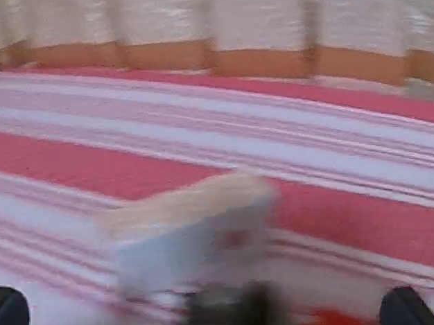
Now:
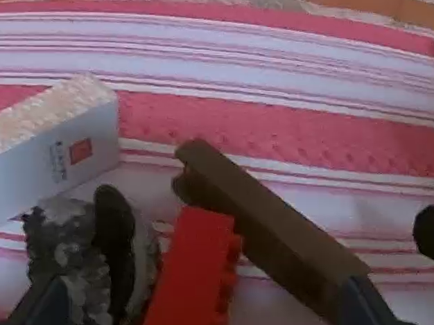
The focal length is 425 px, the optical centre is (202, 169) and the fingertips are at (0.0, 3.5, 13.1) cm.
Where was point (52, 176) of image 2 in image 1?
[205, 257]
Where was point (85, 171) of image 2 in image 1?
[235, 256]
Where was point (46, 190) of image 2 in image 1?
[197, 268]
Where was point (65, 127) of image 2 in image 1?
[222, 218]
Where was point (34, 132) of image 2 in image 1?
[194, 219]
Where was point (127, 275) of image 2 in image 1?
out of view
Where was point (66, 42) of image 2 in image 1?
[227, 123]
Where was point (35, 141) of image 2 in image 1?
[193, 227]
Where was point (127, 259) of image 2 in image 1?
out of view
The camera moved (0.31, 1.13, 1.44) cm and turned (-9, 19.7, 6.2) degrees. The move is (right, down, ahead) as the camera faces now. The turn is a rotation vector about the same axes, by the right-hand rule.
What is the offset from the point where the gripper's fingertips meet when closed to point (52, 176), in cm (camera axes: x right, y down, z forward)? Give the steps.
Match in image 1: (205, 257)
Lens distortion: too large to triangulate
Estimated depth: about 17.1 cm
Right of the camera: about -6.3 cm
Down from the camera: about 0.3 cm
From the fingertips = (right, down, depth) - fingertips = (-6.3, 0.3, 17.1) - (0.0, 3.5, 13.1) = (-6.3, -3.2, 4.0) cm
Is that point where the fingertips would close? no
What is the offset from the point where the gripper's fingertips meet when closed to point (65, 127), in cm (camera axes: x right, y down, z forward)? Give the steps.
Match in image 1: (222, 218)
Lens distortion: too large to triangulate
Estimated depth: about 16.2 cm
Right of the camera: about -5.5 cm
Down from the camera: about -1.7 cm
From the fingertips = (right, down, depth) - fingertips = (-5.5, -1.7, 16.2) - (0.0, 3.5, 13.1) = (-5.5, -5.2, 3.1) cm
Is that point where the fingertips would close? no
